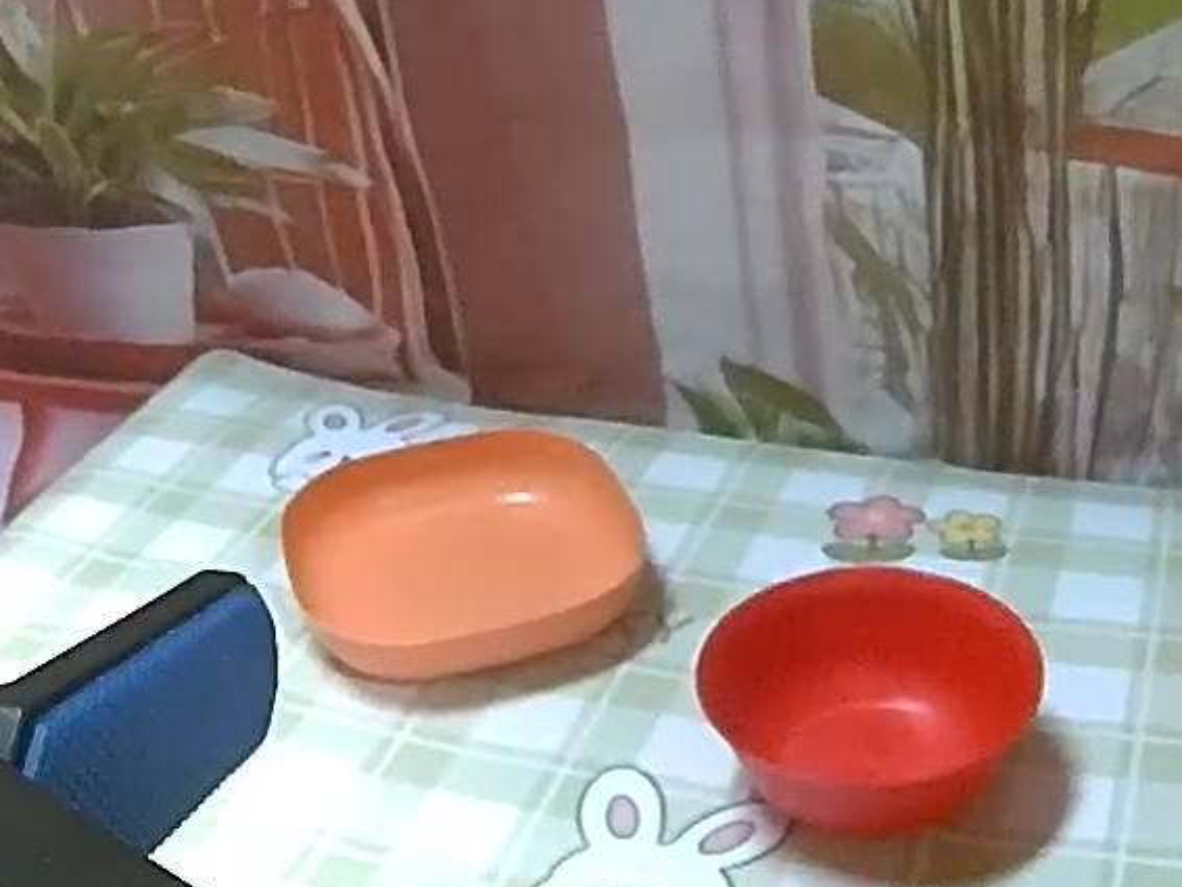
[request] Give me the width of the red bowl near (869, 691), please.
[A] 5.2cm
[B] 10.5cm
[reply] [B]
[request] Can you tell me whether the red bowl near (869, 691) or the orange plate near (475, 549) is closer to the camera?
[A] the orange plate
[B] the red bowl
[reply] [B]
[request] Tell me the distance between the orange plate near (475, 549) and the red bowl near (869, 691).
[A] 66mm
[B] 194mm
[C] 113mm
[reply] [B]
